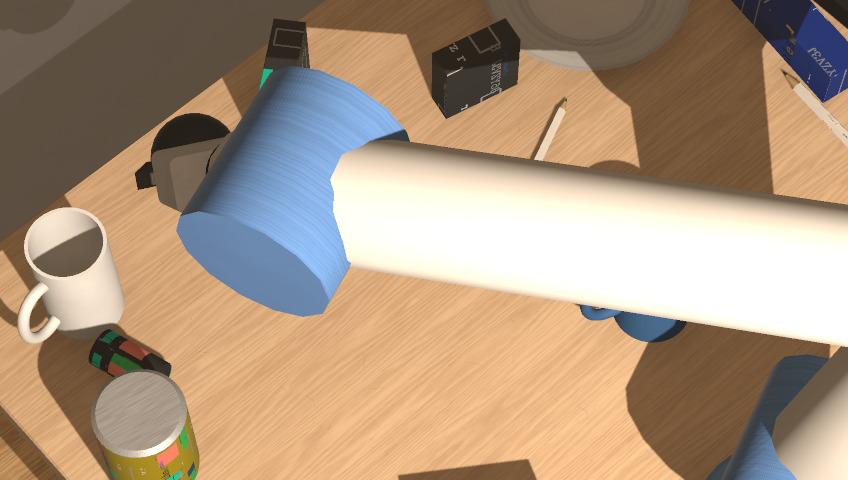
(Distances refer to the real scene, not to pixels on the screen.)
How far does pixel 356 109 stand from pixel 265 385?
18.92 inches

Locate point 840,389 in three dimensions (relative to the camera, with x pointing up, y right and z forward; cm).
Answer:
(-9.7, 26.9, 134.5)

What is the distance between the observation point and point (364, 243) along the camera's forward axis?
1.28 meters

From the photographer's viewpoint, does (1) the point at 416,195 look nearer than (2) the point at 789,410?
Yes

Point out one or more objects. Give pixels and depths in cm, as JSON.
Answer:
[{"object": "box", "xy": [475, 68], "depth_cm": 180.1}, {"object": "can", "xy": [145, 428], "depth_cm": 159.2}]

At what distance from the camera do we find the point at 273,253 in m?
1.27

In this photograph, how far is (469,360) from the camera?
68.46 inches

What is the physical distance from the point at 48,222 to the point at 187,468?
9.07 inches

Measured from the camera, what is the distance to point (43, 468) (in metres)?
2.40

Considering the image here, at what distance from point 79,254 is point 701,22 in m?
0.60

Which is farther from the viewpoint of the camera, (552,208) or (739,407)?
(739,407)

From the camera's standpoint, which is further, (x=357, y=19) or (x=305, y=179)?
(x=357, y=19)

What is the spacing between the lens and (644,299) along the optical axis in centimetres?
124.9

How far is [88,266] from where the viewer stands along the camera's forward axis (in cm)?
176.8

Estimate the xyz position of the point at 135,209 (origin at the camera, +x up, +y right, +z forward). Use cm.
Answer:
(2.6, -25.1, 180.7)

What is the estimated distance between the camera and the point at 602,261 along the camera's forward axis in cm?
124.2

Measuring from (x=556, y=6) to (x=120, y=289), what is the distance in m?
0.48

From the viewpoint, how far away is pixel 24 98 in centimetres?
215.6
